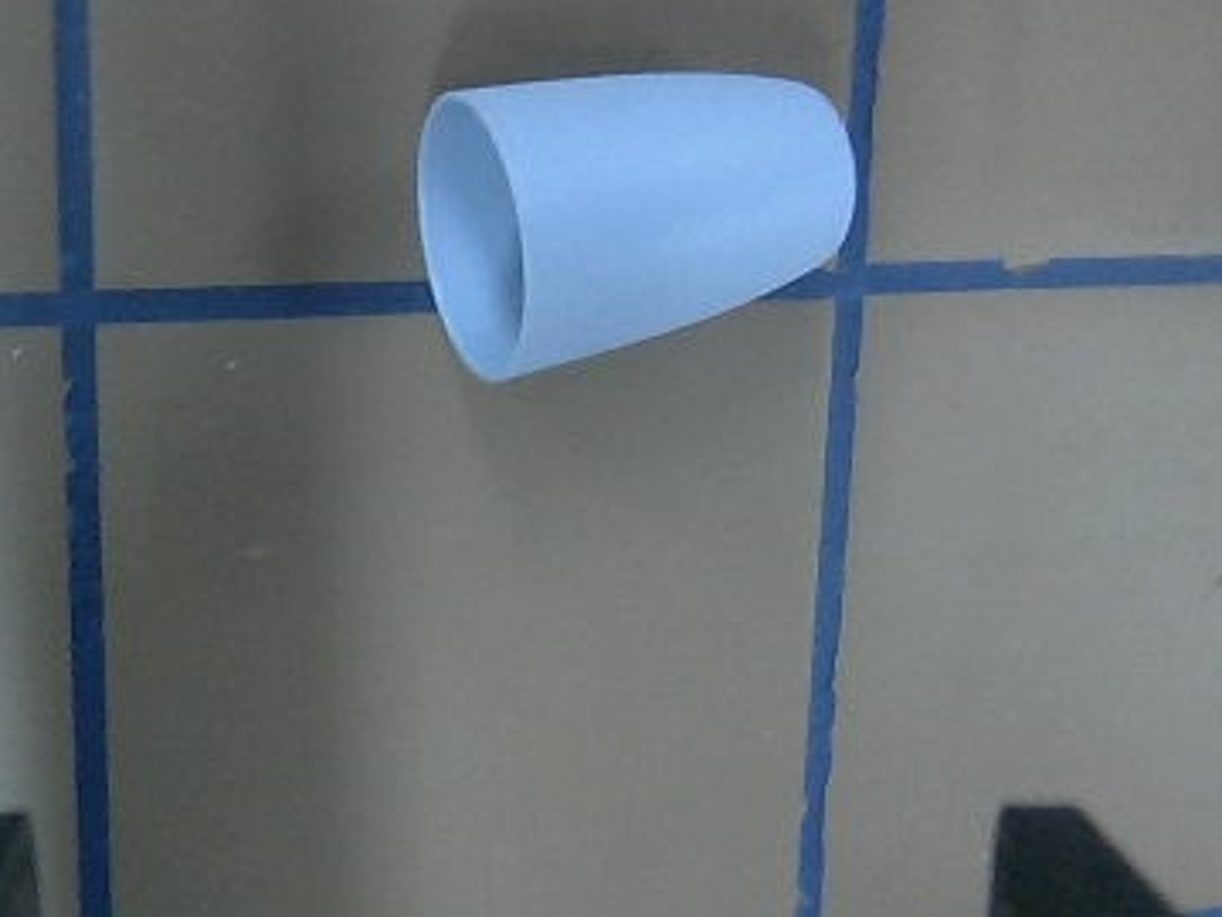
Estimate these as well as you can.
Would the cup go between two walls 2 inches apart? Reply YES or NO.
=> NO
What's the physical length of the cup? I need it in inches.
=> 4.7
